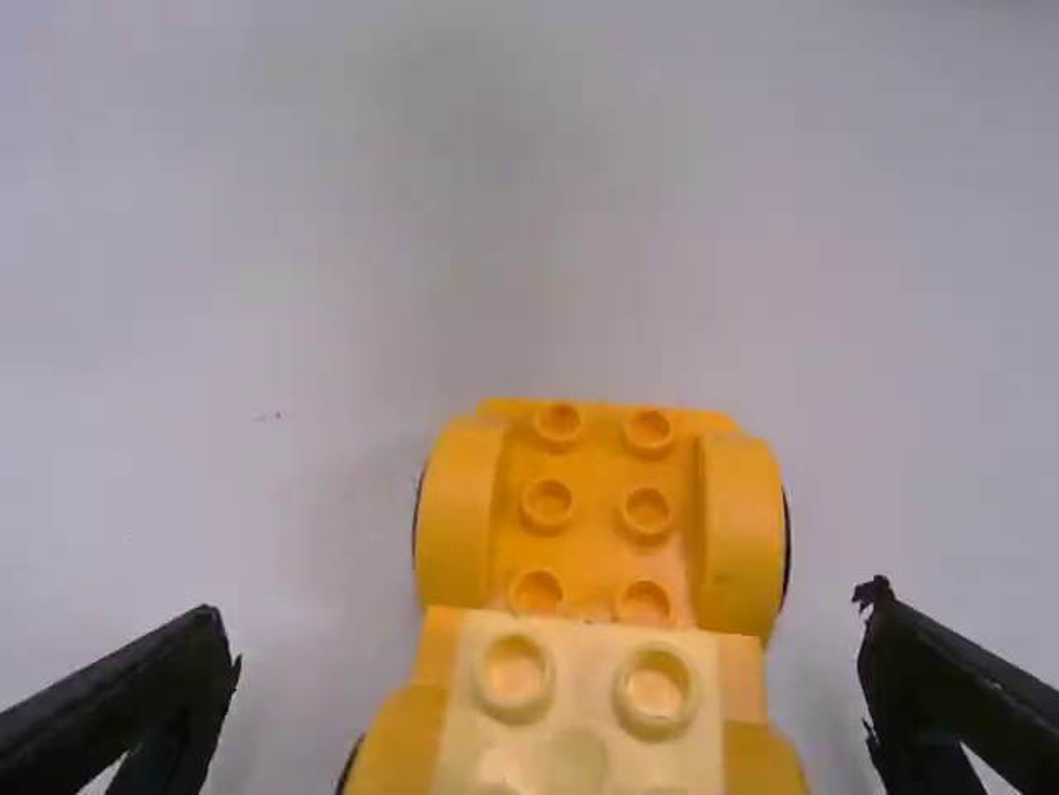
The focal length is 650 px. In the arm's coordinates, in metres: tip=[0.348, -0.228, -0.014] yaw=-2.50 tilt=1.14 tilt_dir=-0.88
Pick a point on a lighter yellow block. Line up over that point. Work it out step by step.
Lighter yellow block: at (579, 714)
Where the gripper would land: (547, 638)
Error right in the image ≈ 0.004 m
Error up in the image ≈ -0.014 m
Image right, in the arm's axes = (cos(yaw), sin(yaw)) = (cos(-2.50), sin(-2.50)) = (-0.801, -0.598)
Image up, in the arm's axes = (-sin(yaw), cos(yaw)) = (0.598, -0.801)
Move = error right * image right + error up * image up = 0.004 * (-0.801, -0.598) + (-0.014) * (0.598, -0.801) = (-0.012, 0.009) m
New position = tip + move = (0.348, -0.228) + (-0.012, 0.009) = (0.336, -0.219) m
Length of the move = sqrt((-0.012)^2 + 0.009^2) = 0.015 m
Lined up before the move (within 0.02 m)? 0.015 < 0.02, so yes
